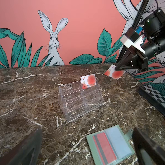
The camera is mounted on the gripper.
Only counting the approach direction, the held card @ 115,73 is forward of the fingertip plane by 12.0 inches.
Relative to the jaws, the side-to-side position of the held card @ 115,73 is 5.1 inches right.
